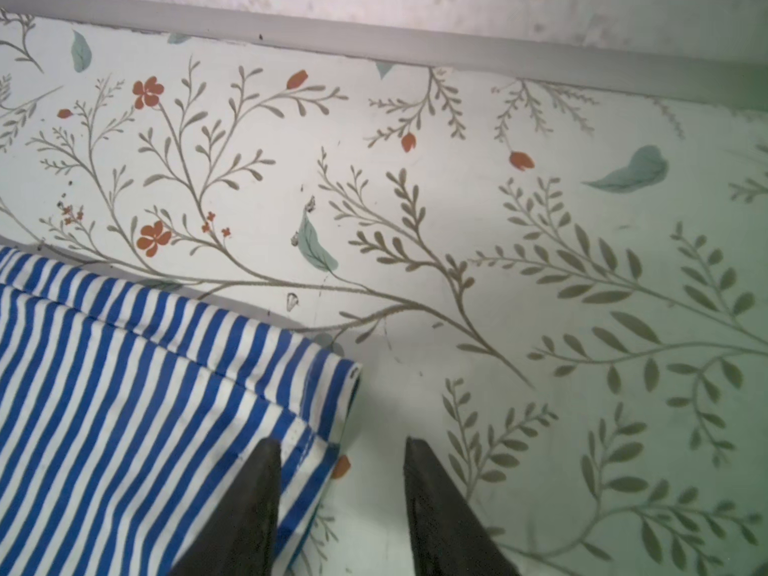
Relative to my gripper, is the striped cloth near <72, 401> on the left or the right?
left

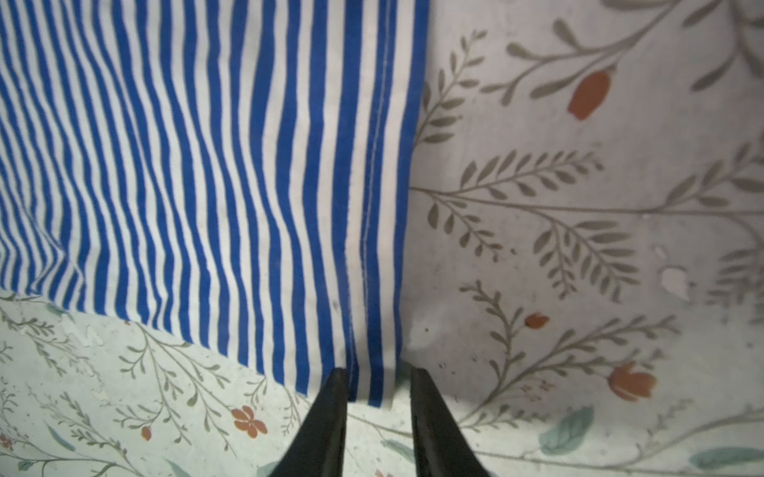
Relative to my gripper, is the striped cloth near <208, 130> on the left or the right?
left

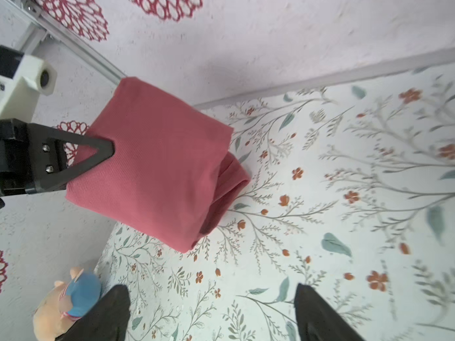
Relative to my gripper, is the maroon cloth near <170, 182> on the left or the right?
left

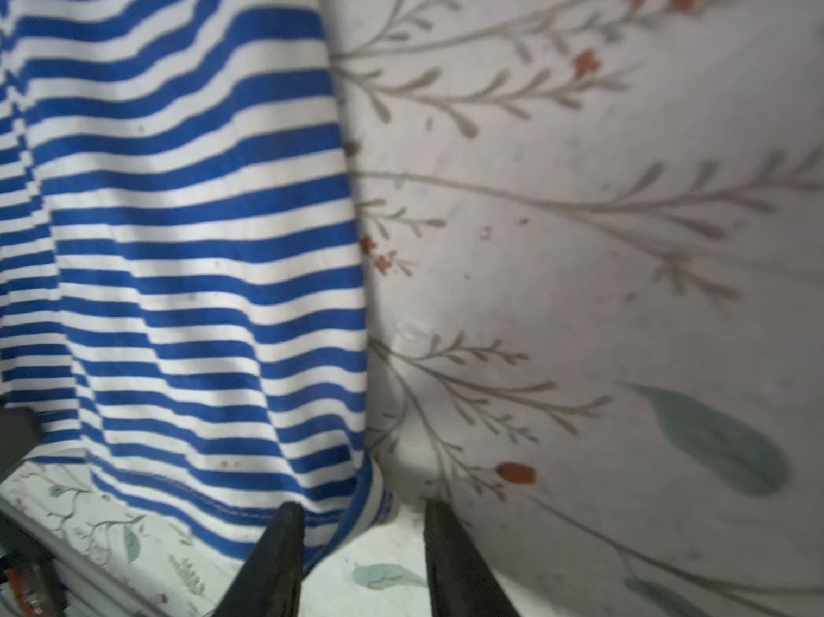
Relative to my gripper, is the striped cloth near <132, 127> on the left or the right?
left

